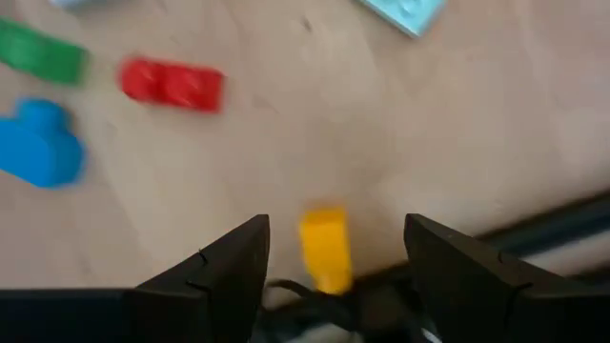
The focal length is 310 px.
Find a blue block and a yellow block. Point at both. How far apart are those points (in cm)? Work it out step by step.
Blue block: pixel (41, 149), depth: about 22.7 cm
Yellow block: pixel (325, 242), depth: about 21.3 cm
Difference in the image plane: about 22.1 cm
Depth difference = 22.7 - 21.3 = 1.4 cm
Distance = sqrt(difference in the image plane^2 + depth difference^2) = sqrt(22.1^2 + 1.4^2) = 22.1 cm
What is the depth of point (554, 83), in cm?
20.9
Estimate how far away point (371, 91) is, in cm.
22.4
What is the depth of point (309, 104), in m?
0.230
